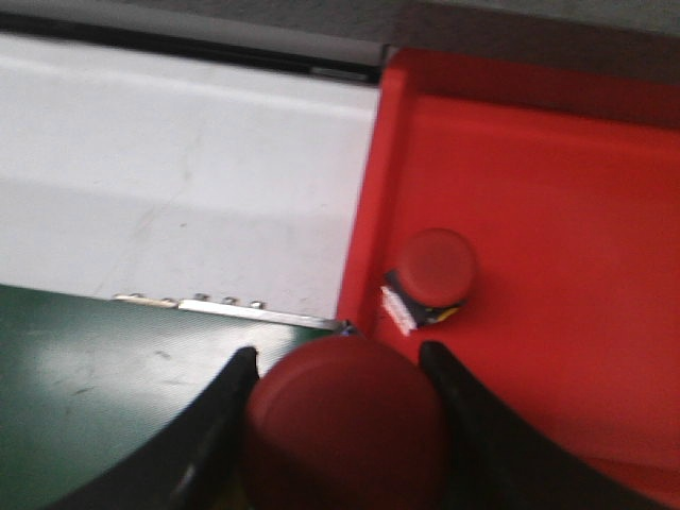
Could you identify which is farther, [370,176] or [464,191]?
[464,191]

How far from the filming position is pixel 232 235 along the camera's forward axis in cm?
33.1

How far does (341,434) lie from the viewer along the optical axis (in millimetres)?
84

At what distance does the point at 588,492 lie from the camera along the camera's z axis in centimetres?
6.2

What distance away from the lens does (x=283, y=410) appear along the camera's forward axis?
0.281 feet

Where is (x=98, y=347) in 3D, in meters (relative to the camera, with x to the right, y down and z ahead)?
(-0.109, 0.048, 0.242)

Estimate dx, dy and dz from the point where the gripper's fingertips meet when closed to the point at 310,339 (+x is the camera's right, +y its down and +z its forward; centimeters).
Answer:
(-1.5, 1.3, 12.7)

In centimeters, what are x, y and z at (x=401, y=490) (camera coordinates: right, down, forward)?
(1.0, 3.8, 8.1)

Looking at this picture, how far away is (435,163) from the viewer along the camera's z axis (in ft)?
1.12

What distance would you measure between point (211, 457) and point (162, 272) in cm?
26.7

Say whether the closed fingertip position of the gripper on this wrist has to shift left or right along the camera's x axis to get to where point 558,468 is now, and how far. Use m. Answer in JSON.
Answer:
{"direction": "right", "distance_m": 0.026}

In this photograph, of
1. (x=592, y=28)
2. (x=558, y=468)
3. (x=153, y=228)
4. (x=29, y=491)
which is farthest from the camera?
(x=153, y=228)

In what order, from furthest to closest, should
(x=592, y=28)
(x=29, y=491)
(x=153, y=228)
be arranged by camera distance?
(x=153, y=228) > (x=592, y=28) > (x=29, y=491)

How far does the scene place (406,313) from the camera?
0.967 ft

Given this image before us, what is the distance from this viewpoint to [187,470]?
0.07 metres

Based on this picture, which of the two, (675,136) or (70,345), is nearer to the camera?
(70,345)

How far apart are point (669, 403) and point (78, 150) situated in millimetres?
392

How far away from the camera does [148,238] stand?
0.33 metres

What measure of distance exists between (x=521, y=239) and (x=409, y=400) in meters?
0.26

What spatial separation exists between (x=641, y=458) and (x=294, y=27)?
309mm

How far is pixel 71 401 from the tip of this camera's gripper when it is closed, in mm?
174

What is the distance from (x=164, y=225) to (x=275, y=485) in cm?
27.5

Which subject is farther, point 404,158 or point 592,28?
point 404,158

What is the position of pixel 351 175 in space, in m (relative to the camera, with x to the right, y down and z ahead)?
(0.009, -0.044, 0.342)

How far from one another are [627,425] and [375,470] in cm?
26.9

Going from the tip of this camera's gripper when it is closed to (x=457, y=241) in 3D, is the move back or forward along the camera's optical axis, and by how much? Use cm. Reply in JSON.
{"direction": "forward", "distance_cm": 13.0}

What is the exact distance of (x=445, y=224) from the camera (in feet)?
1.08
